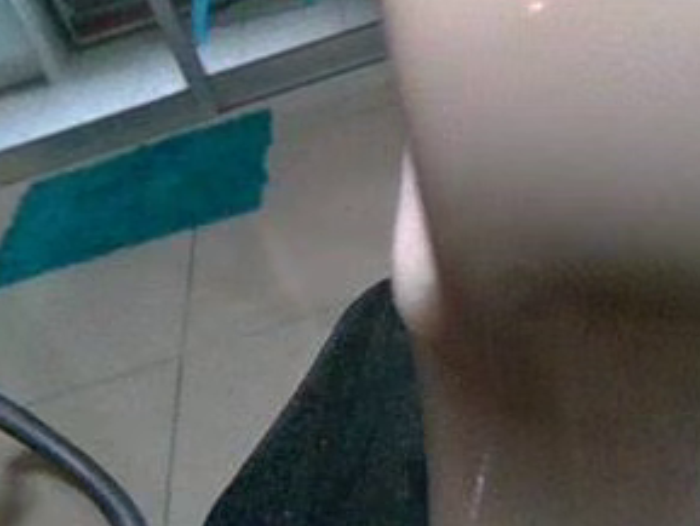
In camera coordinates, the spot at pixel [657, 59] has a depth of 5.3 cm.
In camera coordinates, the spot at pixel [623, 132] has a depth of 5.4 cm.
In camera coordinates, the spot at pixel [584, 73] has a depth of 5.4 cm.
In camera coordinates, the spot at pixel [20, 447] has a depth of 136.5 cm.
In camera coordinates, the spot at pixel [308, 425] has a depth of 6.8 cm.
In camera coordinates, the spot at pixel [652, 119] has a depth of 5.3 cm.
